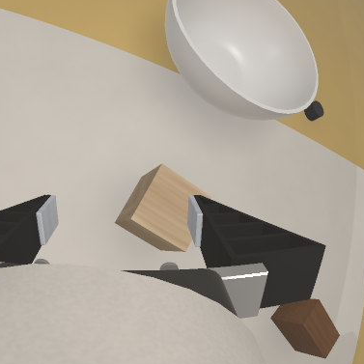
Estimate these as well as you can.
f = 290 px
Input: How far is the bowl at (x=238, y=45) beyond where the jaws currently end, along the gripper axis?
A) 8.0 centimetres B) 59.7 centimetres C) 15.6 centimetres D) 30.6 centimetres
Output: C
Input: How far to go forward till I'm level with the block at (x=161, y=210)?
Output: 2.0 centimetres.
Input: Alignment to the cap at (x=314, y=111), two components please: lateral and vertical.
A) 20.3 centimetres left and 4.4 centimetres up B) 20.3 centimetres right and 4.4 centimetres down C) 20.3 centimetres left and 4.4 centimetres down D) 20.3 centimetres right and 4.4 centimetres up
Output: D
Input: How far forward until the jaws are level with the cap at (x=314, y=111)?
A) 21.8 centimetres B) 15.0 centimetres C) 45.9 centimetres D) 31.6 centimetres
Output: B
Input: Which direction, up or down in its own view, must the hand go to point right at the bowl at (x=238, y=45)?
A) down B) up
Output: B
Input: In this picture, the block at (x=161, y=210) is left of the gripper or right?
A) right B) left
Output: A
Input: Sideways, where's the bowl at (x=238, y=45) compared to the fingertips?
A) 11.1 centimetres left B) 11.1 centimetres right
Output: B
